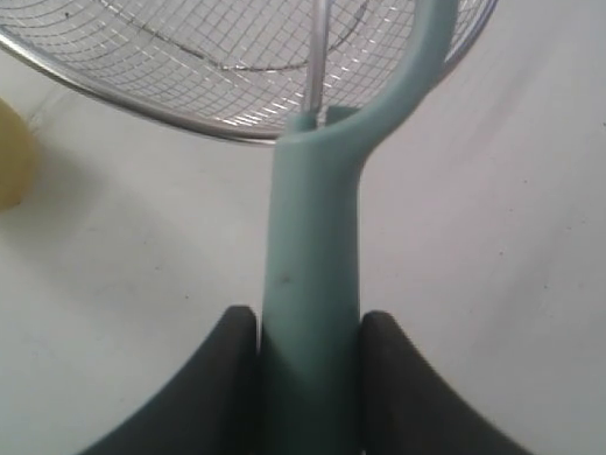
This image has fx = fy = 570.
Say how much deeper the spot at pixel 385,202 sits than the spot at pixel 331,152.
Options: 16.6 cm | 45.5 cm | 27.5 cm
16.6 cm
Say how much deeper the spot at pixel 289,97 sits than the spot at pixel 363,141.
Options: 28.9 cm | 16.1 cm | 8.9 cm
16.1 cm
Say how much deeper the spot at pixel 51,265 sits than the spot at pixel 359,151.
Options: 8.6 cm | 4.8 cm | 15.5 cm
15.5 cm
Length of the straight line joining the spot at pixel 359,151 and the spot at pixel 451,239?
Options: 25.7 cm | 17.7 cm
17.7 cm
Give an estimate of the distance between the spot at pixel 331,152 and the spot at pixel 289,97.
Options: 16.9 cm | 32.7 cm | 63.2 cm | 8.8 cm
16.9 cm
